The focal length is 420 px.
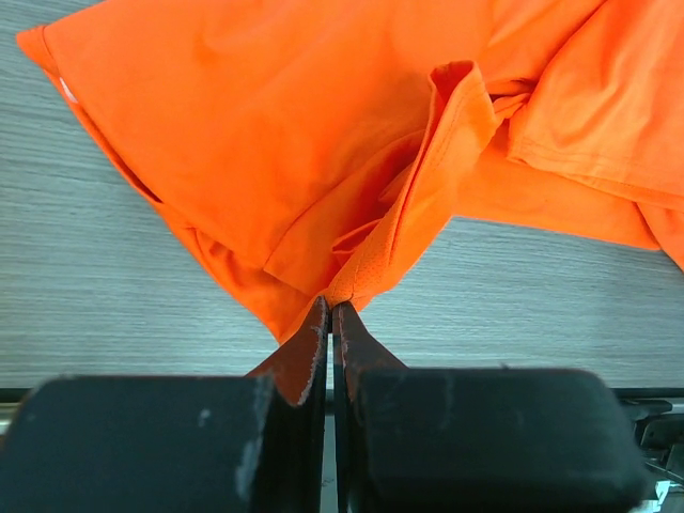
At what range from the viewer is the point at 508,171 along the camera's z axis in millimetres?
293

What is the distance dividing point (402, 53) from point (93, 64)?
16.7 centimetres

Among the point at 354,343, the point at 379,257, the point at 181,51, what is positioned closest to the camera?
the point at 354,343

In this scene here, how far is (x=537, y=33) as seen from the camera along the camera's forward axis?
0.27 meters

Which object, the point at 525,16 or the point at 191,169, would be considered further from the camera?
the point at 525,16

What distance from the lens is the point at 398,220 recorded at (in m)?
0.17

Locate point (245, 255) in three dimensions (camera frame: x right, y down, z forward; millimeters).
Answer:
(-57, -2, 247)

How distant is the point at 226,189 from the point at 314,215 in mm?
53

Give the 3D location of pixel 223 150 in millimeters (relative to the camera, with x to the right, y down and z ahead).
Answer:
(-67, -61, 235)

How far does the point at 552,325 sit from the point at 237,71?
0.31 meters

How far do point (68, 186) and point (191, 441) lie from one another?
0.838 ft

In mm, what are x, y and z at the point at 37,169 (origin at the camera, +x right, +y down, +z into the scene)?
(-168, -49, 229)

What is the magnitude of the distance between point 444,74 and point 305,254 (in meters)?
0.12

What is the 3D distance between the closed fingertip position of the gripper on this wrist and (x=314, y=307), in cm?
1.1

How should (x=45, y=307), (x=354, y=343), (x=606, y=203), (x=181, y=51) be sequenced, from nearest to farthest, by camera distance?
(x=354, y=343), (x=181, y=51), (x=45, y=307), (x=606, y=203)

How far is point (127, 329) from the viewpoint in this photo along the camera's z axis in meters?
0.26

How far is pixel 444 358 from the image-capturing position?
329 millimetres

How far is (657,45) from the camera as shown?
282mm

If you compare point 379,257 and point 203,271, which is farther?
point 203,271

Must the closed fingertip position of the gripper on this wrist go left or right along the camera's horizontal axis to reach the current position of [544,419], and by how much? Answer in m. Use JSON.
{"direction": "right", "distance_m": 0.019}

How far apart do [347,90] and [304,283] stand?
117mm

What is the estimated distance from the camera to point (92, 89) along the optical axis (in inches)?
8.33

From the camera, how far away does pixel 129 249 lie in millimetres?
251

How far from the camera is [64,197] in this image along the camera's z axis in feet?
0.77

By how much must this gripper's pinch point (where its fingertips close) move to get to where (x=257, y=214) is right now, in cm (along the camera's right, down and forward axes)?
(-4.7, -4.4, 9.7)

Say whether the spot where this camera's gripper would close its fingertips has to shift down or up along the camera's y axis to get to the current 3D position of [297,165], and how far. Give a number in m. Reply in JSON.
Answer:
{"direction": "up", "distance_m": 0.073}

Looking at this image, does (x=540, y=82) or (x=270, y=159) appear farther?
(x=540, y=82)
